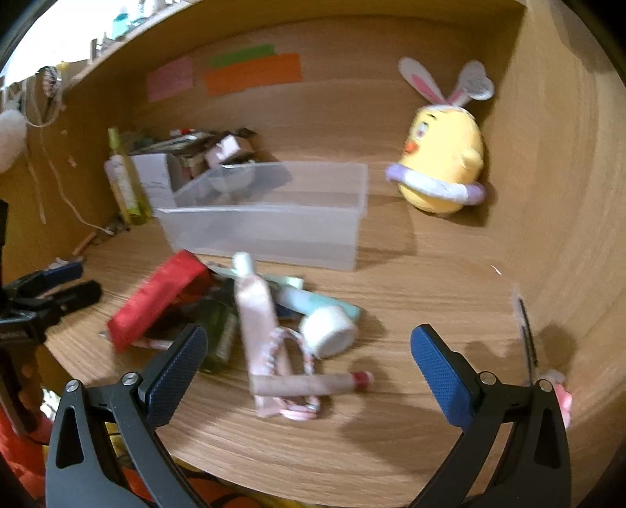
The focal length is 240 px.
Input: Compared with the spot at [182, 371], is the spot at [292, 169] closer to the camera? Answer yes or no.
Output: no
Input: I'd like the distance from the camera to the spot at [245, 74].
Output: 0.363 m
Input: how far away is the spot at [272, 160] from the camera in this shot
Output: 0.476 m
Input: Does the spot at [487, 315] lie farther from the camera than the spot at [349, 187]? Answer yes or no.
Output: no
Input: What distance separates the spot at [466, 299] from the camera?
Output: 0.214 m
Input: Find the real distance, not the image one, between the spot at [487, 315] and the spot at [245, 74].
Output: 0.554 m
